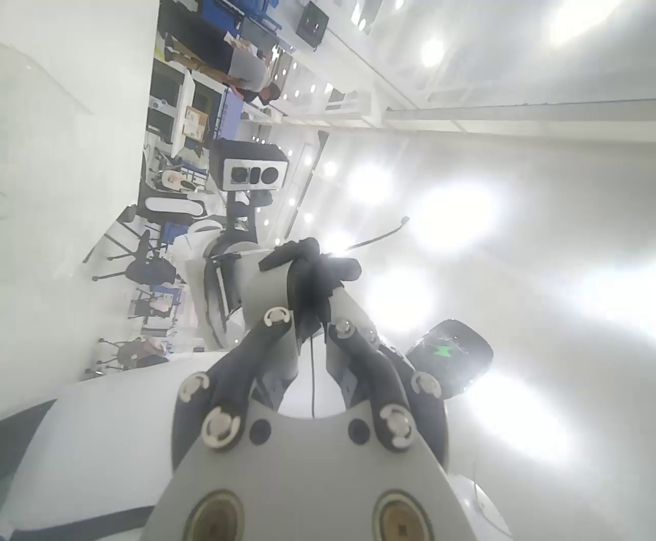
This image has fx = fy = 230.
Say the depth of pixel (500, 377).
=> 334 cm
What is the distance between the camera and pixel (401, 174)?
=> 474 cm
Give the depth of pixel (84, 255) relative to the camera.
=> 35 cm
